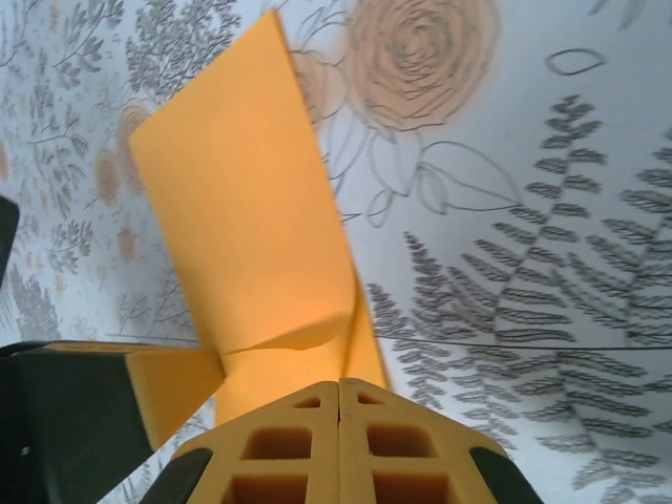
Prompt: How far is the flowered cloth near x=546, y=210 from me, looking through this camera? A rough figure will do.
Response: 8cm.

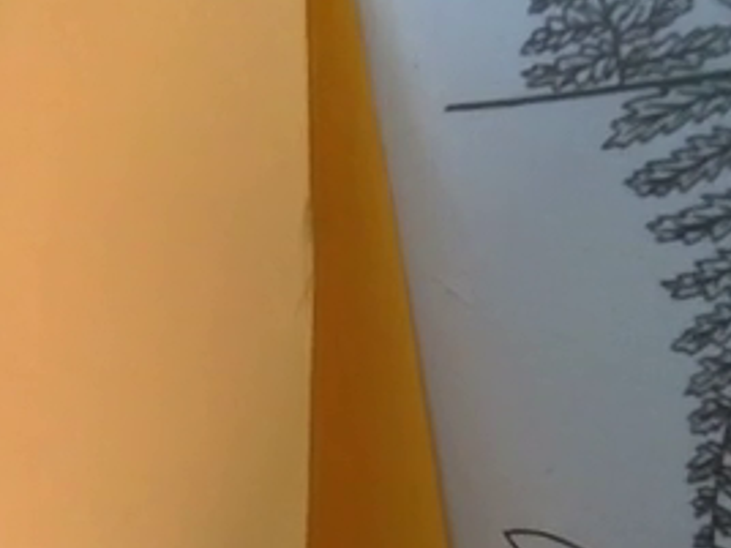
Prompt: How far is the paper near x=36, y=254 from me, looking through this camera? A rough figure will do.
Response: 11cm.

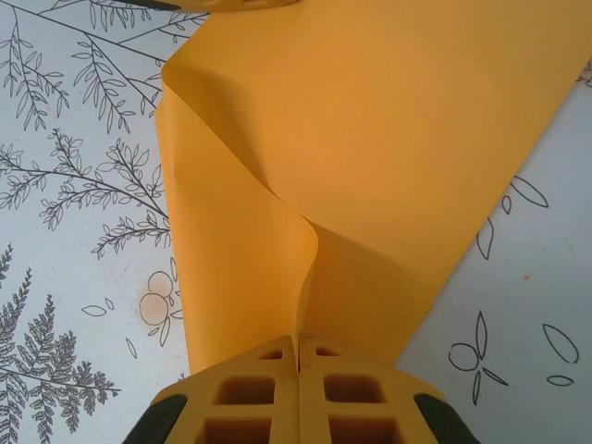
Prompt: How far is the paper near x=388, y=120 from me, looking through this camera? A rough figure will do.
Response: 10cm.

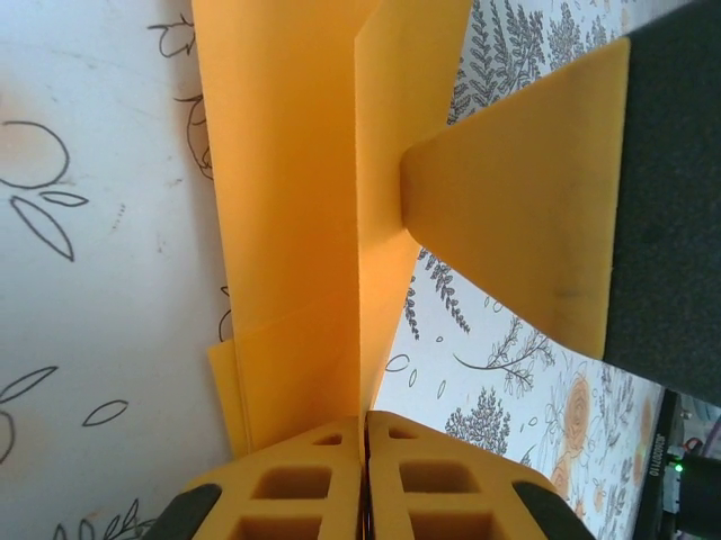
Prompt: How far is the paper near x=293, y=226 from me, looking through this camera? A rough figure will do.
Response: 8cm.

